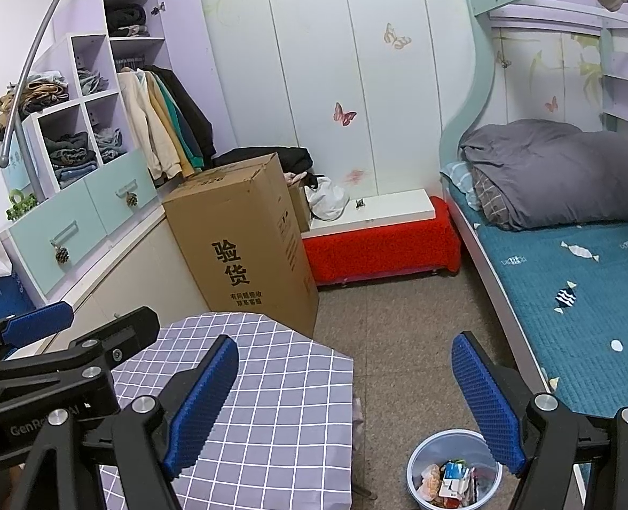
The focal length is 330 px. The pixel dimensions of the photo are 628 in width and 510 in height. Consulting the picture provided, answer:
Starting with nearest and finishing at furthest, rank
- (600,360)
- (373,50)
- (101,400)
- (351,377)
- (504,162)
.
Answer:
(101,400) → (351,377) → (600,360) → (504,162) → (373,50)

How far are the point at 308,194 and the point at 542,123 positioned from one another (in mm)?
1361

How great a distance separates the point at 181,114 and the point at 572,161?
175.3 centimetres

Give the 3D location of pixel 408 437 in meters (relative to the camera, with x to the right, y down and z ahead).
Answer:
(0.319, 0.646, 0.996)

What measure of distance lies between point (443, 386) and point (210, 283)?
42.35 inches

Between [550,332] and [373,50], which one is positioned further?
[373,50]

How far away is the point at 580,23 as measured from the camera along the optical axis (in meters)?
1.028

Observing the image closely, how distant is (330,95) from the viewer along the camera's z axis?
1.602m

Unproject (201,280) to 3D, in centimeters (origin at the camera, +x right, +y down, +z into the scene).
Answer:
(-51.3, 11.5, 142.9)

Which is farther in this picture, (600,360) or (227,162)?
(227,162)

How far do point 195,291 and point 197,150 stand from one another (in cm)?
65.3

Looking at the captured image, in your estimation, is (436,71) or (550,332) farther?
(436,71)

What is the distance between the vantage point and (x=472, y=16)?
121.5cm

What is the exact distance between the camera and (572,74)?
1243 mm

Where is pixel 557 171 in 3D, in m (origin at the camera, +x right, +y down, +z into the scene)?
(0.960, -0.334, 1.016)

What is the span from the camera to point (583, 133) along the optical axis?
1086mm

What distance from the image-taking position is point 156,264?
3.944ft

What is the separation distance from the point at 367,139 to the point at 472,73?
2.309ft

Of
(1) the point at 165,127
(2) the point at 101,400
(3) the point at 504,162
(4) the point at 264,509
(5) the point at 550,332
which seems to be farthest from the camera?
(1) the point at 165,127

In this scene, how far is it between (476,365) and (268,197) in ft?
3.985

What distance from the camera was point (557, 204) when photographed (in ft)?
3.344

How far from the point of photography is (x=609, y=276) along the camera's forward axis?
775mm

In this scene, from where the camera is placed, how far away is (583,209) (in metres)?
0.993
